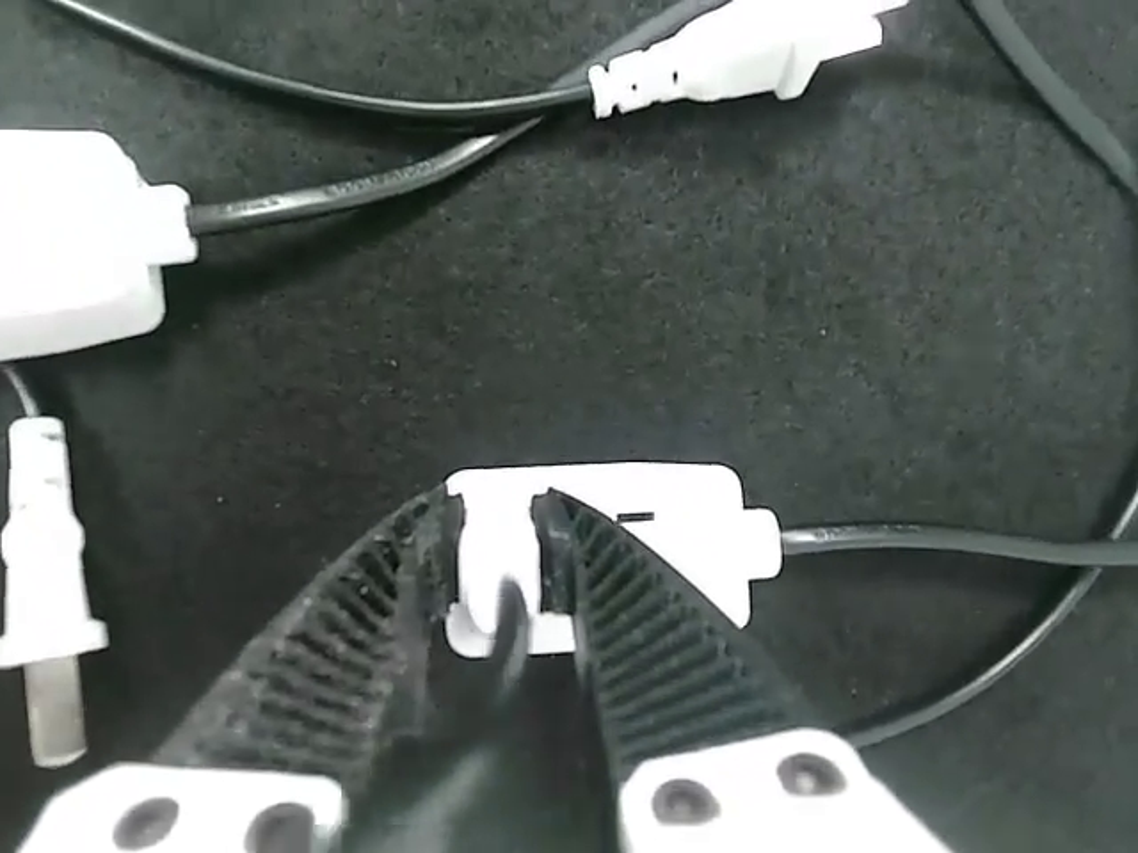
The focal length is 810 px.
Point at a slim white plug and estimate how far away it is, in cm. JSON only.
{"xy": [747, 63], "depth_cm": 13.4}
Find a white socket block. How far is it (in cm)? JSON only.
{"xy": [699, 532], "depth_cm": 13.3}
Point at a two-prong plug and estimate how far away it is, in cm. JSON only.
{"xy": [45, 587], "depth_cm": 12.0}
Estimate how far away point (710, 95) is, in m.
0.140
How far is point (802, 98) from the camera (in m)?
0.147
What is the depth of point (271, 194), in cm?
13.8
